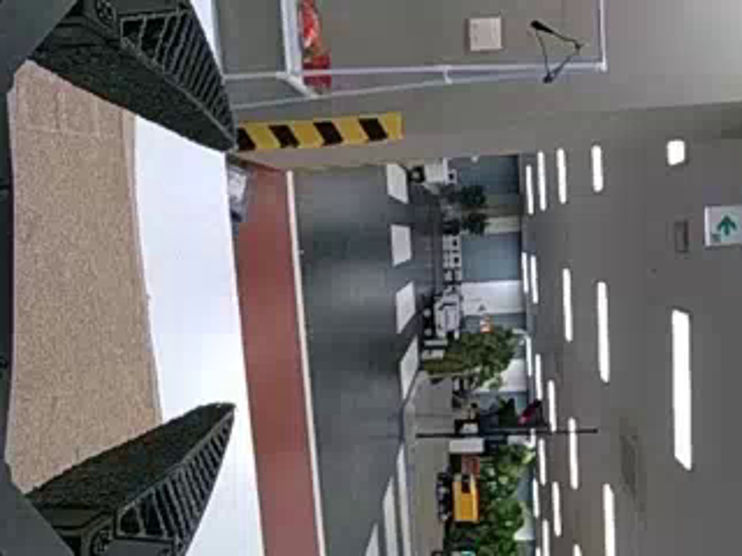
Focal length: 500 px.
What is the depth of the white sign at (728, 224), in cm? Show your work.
True span ≈ 21.3 cm
Endpoints: (728, 207), (728, 244)
Apparent span = 244 - 207 = 37 px
Depth = focal length · true span / apparent span = 500 · 21.3 / 37 = 287.8 cm
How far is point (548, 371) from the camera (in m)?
9.08
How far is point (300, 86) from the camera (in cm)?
184.2
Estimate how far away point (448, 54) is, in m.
2.01
